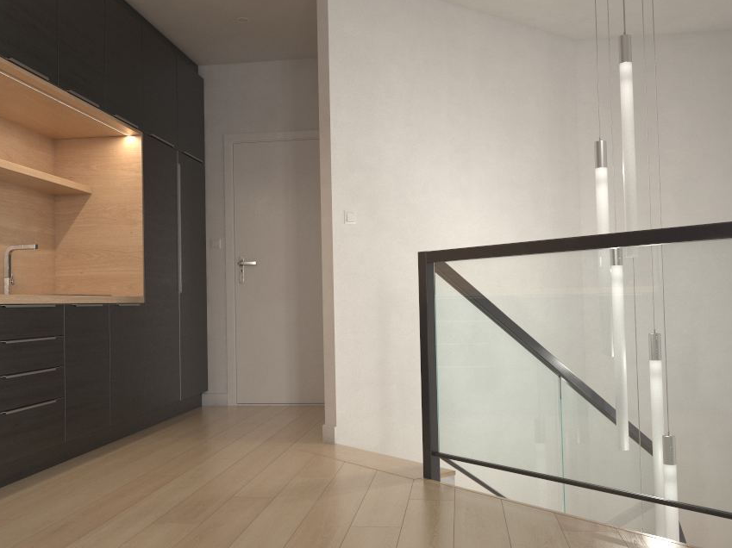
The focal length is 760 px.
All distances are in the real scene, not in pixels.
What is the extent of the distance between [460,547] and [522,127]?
3537 millimetres

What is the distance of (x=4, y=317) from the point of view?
3.31 meters

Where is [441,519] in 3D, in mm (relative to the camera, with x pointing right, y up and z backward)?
(267, -877, -2731)

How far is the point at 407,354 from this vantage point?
4.58 m

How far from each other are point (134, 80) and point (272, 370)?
94.5 inches

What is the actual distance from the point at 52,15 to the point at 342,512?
278 centimetres

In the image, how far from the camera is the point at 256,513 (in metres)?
2.86

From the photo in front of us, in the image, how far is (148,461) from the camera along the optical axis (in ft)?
12.6

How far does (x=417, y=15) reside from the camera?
475 cm

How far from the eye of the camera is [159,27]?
521 cm

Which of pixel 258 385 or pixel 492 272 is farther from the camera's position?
pixel 258 385

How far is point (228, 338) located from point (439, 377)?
2.97 metres

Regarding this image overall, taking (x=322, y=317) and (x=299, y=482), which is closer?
(x=299, y=482)

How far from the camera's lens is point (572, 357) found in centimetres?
280

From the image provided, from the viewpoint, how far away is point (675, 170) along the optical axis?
221 inches

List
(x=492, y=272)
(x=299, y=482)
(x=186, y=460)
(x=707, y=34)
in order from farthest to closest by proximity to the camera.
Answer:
(x=707, y=34)
(x=186, y=460)
(x=299, y=482)
(x=492, y=272)

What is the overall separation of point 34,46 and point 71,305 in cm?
128

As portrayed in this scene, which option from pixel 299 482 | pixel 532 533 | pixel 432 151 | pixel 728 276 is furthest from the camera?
pixel 432 151

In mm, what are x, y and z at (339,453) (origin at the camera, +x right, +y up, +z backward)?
(-139, -930, -3956)

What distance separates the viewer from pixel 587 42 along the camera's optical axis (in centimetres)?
572

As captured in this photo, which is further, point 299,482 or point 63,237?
point 63,237

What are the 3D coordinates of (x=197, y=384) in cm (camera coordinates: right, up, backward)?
(-127, -84, -574)

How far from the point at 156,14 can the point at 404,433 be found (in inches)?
123
